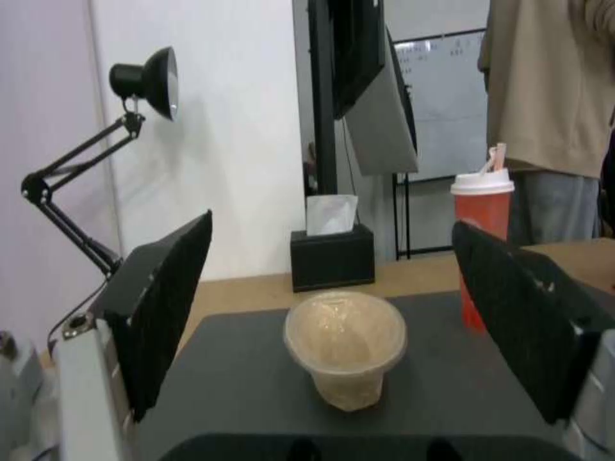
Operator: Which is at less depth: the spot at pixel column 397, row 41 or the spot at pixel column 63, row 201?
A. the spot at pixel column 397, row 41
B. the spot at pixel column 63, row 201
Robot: B
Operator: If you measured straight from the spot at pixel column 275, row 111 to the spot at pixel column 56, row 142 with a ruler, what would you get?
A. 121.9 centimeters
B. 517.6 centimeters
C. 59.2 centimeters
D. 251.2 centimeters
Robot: C
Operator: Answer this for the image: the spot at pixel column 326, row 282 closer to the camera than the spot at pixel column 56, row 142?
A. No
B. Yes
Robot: B
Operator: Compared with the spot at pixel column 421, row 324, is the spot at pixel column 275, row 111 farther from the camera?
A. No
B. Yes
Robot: B
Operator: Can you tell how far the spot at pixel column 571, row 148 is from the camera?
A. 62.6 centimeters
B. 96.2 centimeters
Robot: B
